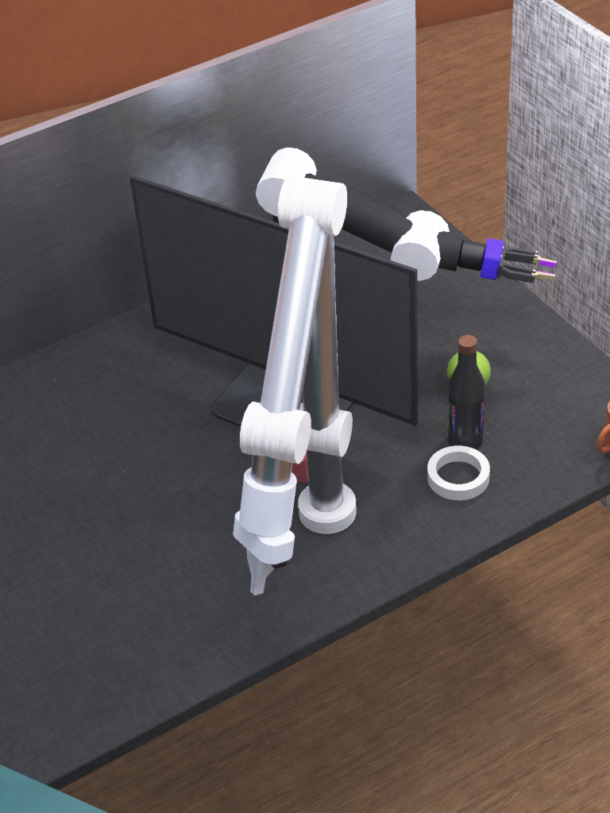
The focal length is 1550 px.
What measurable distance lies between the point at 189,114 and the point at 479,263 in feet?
1.934

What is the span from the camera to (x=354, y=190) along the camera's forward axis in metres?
3.131

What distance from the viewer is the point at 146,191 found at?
2.602 m

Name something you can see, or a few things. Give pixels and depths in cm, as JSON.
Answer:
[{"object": "monitor", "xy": [237, 292], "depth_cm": 264.3}]

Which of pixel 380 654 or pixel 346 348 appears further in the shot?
pixel 380 654

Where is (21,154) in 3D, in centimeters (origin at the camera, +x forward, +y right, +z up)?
(264.9, -48.4, 43.0)

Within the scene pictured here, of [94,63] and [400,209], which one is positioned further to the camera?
[94,63]

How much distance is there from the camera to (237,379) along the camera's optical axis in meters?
2.820

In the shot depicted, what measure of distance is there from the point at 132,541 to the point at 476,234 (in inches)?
81.51

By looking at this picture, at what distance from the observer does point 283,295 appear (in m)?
2.135

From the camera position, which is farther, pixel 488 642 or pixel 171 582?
pixel 488 642

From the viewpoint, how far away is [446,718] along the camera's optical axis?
3.206m

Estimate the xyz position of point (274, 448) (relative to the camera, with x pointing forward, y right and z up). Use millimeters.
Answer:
(2099, -41, -56)

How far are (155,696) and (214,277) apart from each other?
730 mm

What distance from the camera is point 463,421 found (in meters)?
2.618

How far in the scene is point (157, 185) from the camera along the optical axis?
2.581 metres

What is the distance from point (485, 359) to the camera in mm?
2751

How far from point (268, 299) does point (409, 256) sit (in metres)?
0.264
